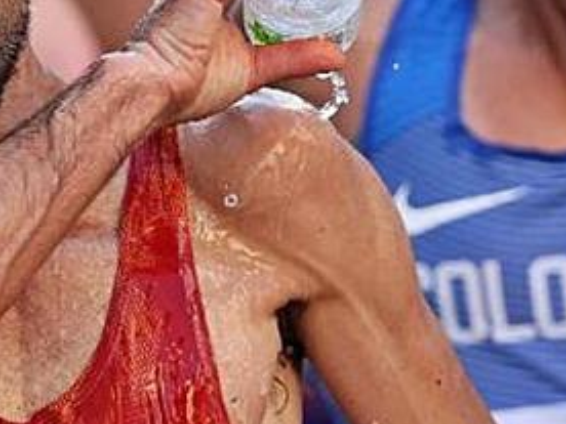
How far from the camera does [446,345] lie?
886cm

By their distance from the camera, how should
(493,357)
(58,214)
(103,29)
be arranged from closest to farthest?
1. (58,214)
2. (493,357)
3. (103,29)

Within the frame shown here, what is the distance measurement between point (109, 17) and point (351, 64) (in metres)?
3.72

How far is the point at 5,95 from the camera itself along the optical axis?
8658 millimetres

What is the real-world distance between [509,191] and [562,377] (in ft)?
1.11

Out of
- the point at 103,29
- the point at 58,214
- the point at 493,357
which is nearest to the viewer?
the point at 58,214

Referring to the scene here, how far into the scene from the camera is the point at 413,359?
8765mm

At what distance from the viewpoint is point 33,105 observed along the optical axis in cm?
873

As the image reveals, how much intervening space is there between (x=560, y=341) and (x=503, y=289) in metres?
0.12

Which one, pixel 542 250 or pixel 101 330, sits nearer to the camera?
pixel 101 330

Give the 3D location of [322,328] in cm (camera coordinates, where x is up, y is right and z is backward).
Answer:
(-14, 5, -875)

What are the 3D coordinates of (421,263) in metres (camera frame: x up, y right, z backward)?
(-0.08, 0.21, -11.33)

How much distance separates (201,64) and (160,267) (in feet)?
1.25

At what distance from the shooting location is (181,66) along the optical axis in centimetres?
820

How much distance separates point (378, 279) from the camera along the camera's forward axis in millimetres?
8709

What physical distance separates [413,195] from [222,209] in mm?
2746

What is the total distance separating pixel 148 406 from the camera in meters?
8.40

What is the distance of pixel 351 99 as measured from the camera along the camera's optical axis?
453 inches

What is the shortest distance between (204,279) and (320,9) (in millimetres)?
370

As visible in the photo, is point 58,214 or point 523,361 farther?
point 523,361

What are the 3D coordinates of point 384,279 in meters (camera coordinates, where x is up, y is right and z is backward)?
(-0.08, 0.12, -8.72)

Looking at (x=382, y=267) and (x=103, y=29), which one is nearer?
(x=382, y=267)

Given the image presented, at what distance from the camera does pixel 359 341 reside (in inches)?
345
